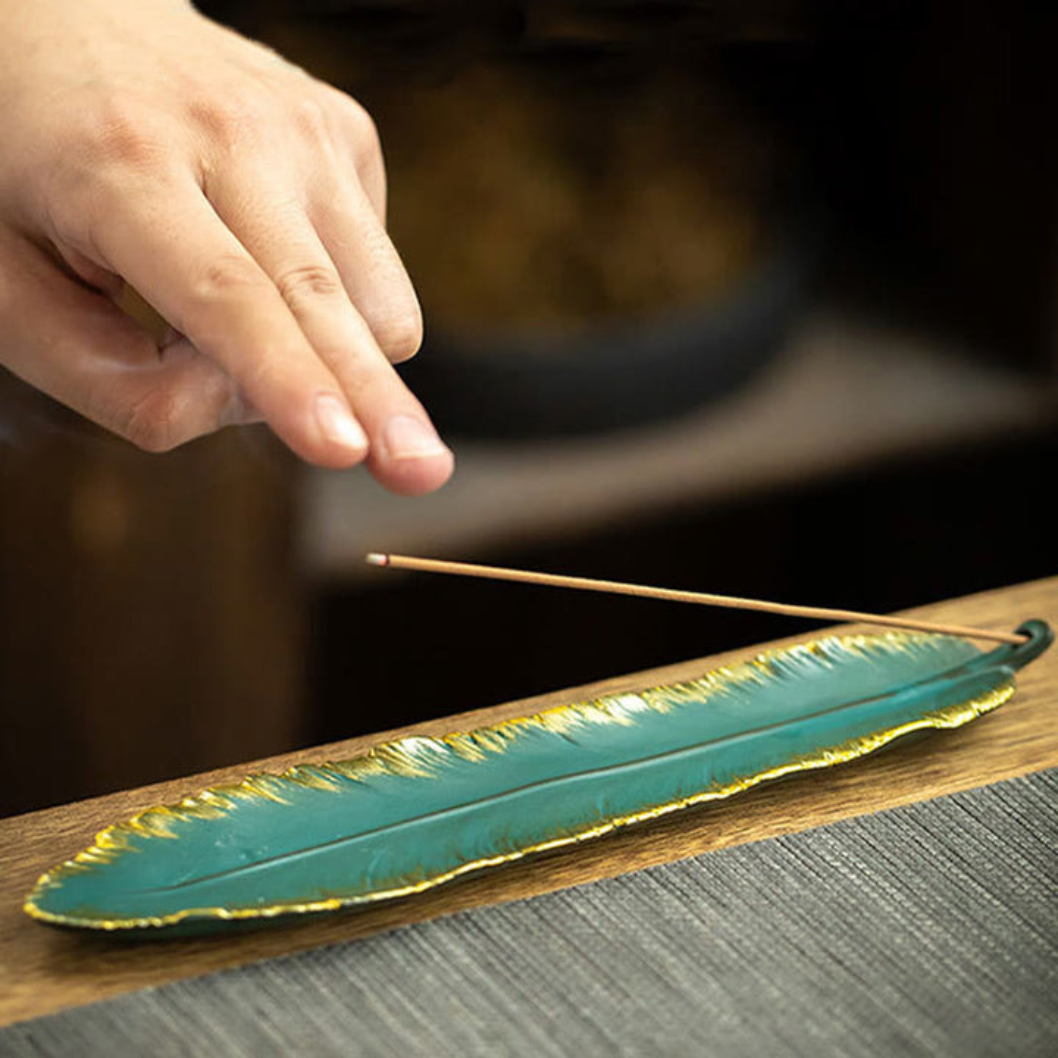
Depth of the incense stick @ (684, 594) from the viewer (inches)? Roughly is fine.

25 inches

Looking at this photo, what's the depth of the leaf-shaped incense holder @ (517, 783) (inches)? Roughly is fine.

24 inches

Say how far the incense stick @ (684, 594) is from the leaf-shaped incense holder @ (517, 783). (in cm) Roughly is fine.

6 centimetres

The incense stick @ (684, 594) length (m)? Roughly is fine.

0.15 metres

